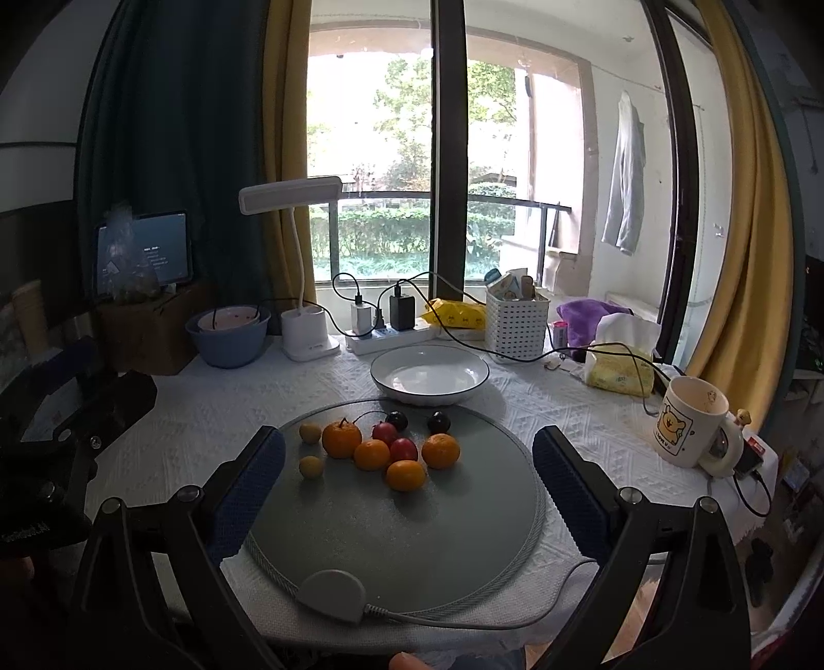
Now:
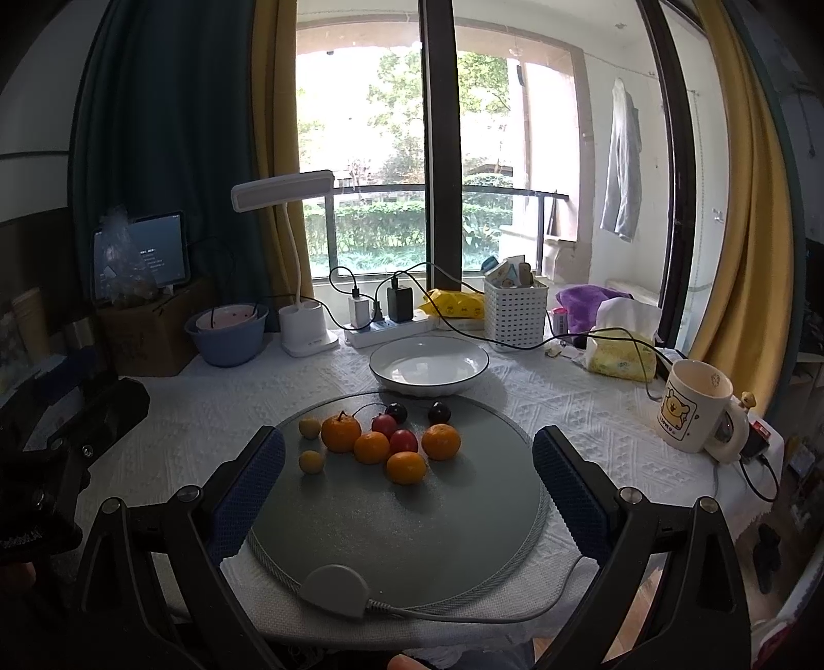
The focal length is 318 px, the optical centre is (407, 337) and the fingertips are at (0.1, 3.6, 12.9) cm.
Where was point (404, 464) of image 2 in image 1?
[403, 472]
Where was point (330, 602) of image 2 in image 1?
[328, 605]
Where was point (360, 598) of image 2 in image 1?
[357, 602]
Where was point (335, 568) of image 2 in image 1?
[333, 572]
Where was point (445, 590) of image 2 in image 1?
[440, 597]
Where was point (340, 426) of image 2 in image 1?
[341, 433]
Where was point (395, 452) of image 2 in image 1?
[395, 460]
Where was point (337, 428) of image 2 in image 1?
[338, 434]
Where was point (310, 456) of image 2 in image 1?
[310, 462]
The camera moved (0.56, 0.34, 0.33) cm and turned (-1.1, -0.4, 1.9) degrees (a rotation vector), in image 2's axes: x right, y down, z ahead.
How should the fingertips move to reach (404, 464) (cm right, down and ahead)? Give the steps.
Same point in image 1: (403, 472)
Lens distortion: small
Without the rotation = (403, 472) rotated by (1.1, 0.4, -1.9) degrees = (410, 465)
Parallax in x = 410 - 404 = 6 px, too small to triangulate
Estimated depth ≈ 27.5 cm
Right of the camera ≈ -0.2 cm
Down from the camera ≈ 11.7 cm
Offset = (right, down, depth) - fingertips = (-0.2, 11.7, 27.5) - (0.1, 3.6, 12.9) = (-0.3, 8.1, 14.6) cm
Would closing now pinch that exact spot? no
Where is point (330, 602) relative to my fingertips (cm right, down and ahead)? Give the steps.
Same point in image 1: (328, 605)
Lens distortion: too large to triangulate
Estimated depth ≈ 16.0 cm
Right of the camera ≈ -5.4 cm
Down from the camera ≈ 18.6 cm
Offset = (right, down, depth) - fingertips = (-5.4, 18.6, 16.0) - (0.1, 3.6, 12.9) = (-5.5, 15.0, 3.1) cm
Would closing now pinch that exact spot? no
